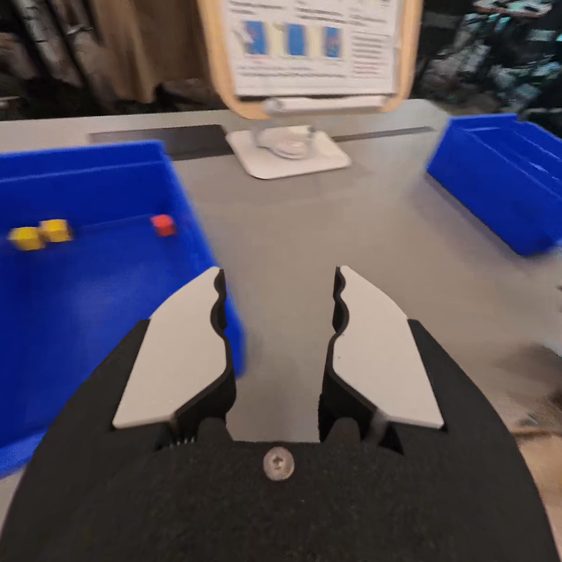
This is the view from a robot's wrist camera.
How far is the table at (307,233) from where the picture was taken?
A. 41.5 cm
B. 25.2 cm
A. 41.5 cm
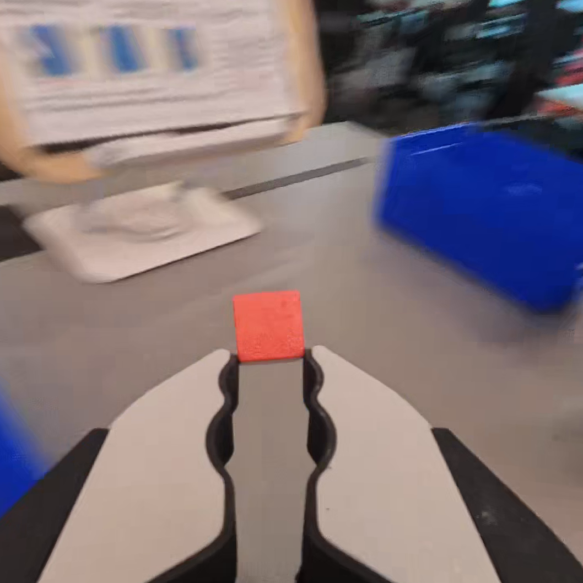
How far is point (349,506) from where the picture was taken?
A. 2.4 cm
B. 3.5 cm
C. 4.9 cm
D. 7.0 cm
D. 7.0 cm
